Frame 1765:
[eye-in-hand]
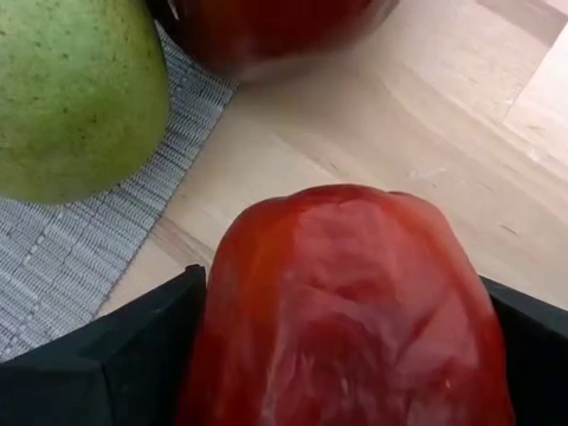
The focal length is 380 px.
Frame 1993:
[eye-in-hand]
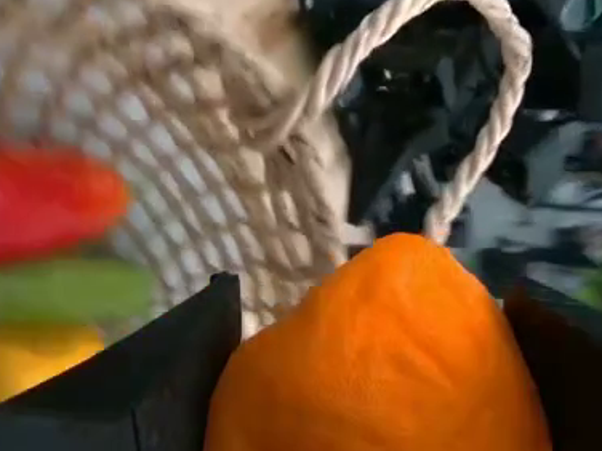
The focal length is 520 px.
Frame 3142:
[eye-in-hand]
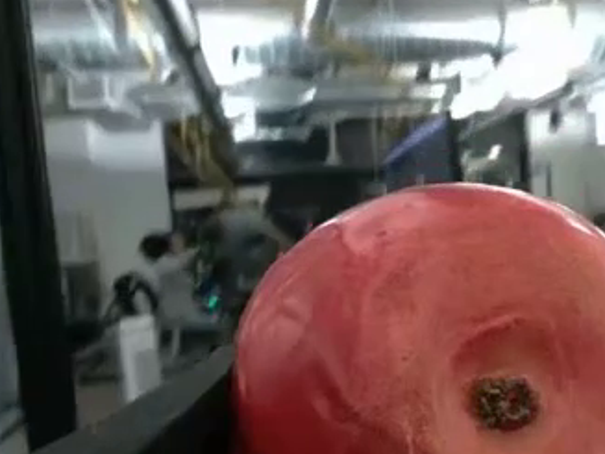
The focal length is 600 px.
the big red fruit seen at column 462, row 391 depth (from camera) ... 7 cm
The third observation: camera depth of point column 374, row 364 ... 8 cm
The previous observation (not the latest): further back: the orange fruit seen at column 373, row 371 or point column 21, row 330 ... point column 21, row 330
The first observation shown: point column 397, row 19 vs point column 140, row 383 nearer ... point column 140, row 383
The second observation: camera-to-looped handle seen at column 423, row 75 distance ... 30 cm
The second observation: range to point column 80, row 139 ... 30 cm
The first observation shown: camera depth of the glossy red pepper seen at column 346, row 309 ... 7 cm
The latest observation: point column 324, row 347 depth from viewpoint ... 8 cm
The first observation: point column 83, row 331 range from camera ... 7 cm
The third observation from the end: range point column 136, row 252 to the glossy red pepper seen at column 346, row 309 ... 9 cm
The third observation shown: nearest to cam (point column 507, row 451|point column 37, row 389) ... point column 507, row 451
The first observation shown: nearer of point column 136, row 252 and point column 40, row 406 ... point column 40, row 406
